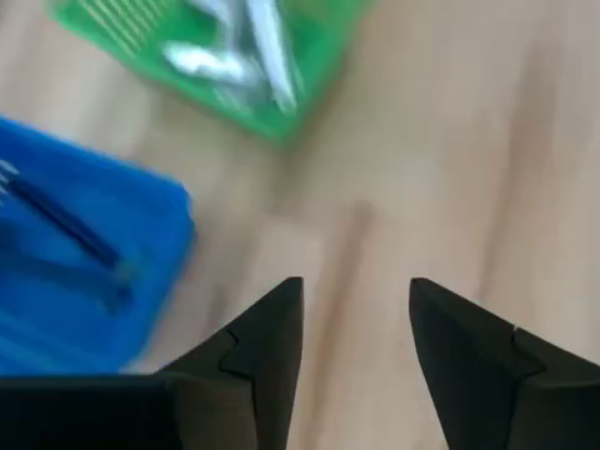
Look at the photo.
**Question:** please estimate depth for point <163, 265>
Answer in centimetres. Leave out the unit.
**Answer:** 19.8

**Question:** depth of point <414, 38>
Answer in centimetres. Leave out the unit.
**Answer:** 27.4

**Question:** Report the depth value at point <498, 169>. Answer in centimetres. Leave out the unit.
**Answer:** 24.7

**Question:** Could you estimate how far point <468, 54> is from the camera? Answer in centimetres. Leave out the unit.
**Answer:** 26.7

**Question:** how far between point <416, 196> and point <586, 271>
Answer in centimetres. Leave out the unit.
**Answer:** 10.9

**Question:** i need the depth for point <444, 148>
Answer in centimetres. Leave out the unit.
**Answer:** 25.4

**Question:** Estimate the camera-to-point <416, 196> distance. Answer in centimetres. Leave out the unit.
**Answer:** 24.8

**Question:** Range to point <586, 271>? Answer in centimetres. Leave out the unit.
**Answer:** 22.8

